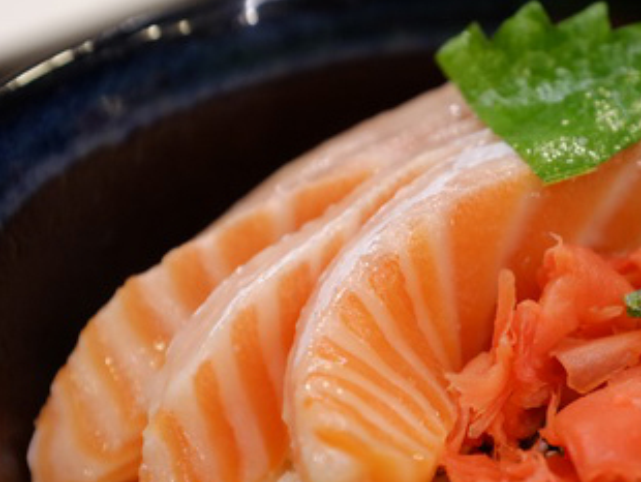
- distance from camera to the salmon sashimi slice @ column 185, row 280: 9 in
